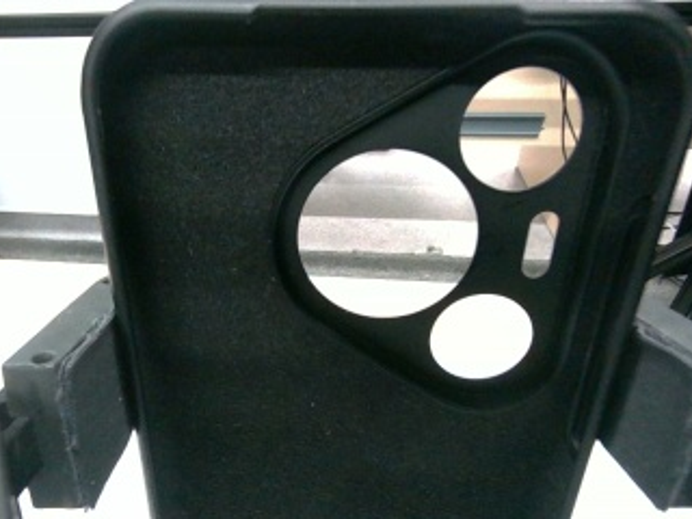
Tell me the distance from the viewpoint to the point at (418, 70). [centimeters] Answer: 6.1 centimetres
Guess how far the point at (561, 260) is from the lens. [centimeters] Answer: 7.3 centimetres
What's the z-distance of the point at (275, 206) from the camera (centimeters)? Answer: 6.7 centimetres
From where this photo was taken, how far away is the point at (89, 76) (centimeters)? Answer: 5.9 centimetres
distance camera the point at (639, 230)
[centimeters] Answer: 6.9 centimetres
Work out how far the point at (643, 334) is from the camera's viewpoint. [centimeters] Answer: 7.6 centimetres
